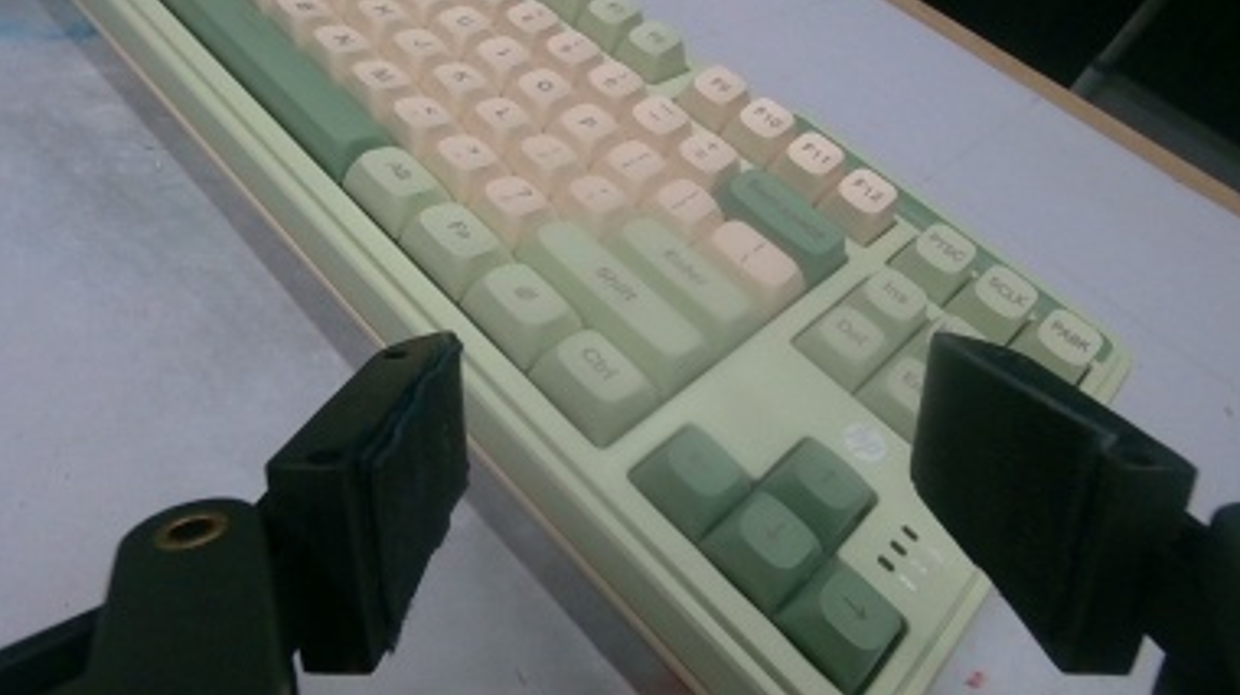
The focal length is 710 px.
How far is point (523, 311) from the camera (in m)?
0.151
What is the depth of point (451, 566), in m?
0.142
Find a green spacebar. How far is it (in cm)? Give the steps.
Pixel: (292, 89)
Edge pixels: (239, 78), (283, 34)
Apparent size = √((283 - 239)² + (78 - 34)²) = 62 px
Physical size ≈ 1.7 cm
Depth = focal length · physical size / apparent size = 710 · 1.7 / 62 = 19.5 cm
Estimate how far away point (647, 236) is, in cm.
17.5
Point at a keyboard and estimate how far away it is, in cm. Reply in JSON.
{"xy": [543, 187], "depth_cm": 18.2}
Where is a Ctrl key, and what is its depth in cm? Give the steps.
Pixel: (585, 376)
Edge pixels: (554, 345), (630, 422)
Apparent size = √((630 - 554)² + (422 - 345)²) = 108 px
Physical size ≈ 2.2 cm
Depth = focal length · physical size / apparent size = 710 · 2.2 / 108 = 14.5 cm
